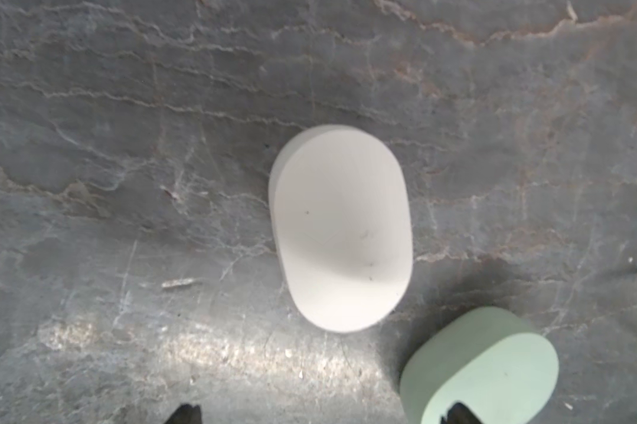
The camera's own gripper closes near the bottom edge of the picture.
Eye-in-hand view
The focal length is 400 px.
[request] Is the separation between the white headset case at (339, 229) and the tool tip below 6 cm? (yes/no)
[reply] yes
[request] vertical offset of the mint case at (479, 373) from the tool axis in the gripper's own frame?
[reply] down by 2.7 cm
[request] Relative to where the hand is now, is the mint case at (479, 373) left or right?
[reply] right
